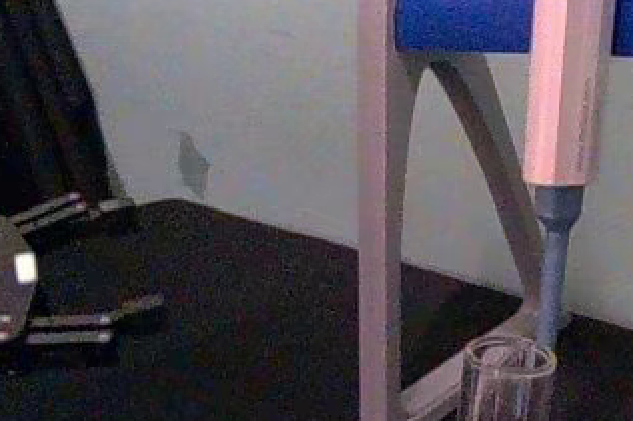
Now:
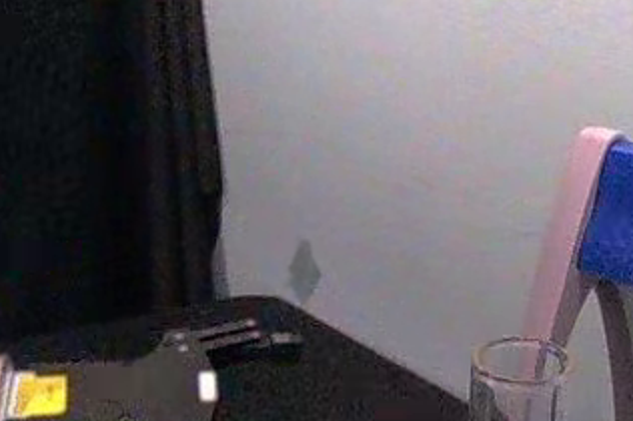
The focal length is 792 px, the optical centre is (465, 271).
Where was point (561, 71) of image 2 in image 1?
out of view
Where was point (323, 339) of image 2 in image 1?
[223, 227]
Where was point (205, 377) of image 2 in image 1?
[22, 259]
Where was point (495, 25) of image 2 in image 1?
out of view
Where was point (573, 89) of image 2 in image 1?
out of view
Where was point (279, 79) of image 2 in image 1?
out of view
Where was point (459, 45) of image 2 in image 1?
out of view
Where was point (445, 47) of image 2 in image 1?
out of view
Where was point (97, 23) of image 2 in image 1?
out of view
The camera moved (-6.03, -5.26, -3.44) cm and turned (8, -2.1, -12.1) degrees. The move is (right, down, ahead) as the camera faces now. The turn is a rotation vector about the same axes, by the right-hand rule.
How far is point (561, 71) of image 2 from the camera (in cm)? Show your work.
Same point in image 1: out of view, so can't triangulate
Depth by eye ≈ 56.4 cm
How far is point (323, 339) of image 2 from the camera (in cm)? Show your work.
Same point in image 1: (223, 227)
Lens distortion: small
With the camera's turn undone = (223, 227) rotated by (-8, 2.1, 12.1) degrees = (258, 291)
Parallax in x = 258 − 323 = -65 px
Pixels from centre = 258 − 465 = -207 px
Depth = (focal length × move right − pixels from centre × move ahead) / parallax = (792 × (-6.03) − (-207) × (-3.44)) / (-65) = (-4775.76 − 712.08) / (-65) = -5487.84 / (-65) = 84.4 cm
